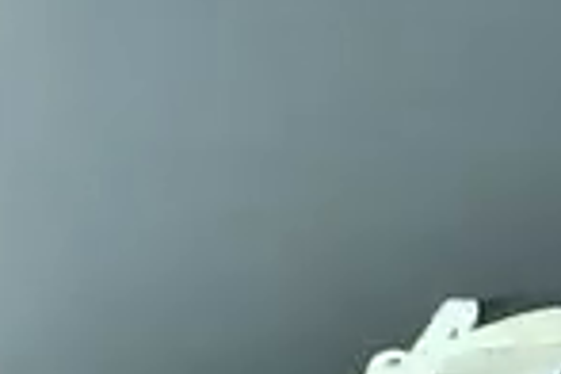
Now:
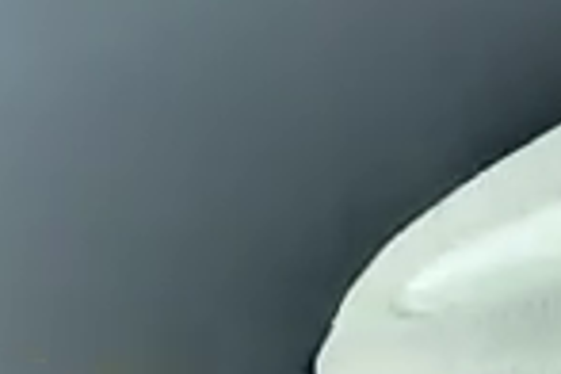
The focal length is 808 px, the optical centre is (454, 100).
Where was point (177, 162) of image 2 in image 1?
[151, 365]
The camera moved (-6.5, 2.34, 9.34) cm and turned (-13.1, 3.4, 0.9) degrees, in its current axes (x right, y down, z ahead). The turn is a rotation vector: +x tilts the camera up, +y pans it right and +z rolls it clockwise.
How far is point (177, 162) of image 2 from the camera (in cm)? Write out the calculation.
Same point in image 1: (151, 365)
Lens distortion: too large to triangulate
Depth by eye ≈ 23.6 cm
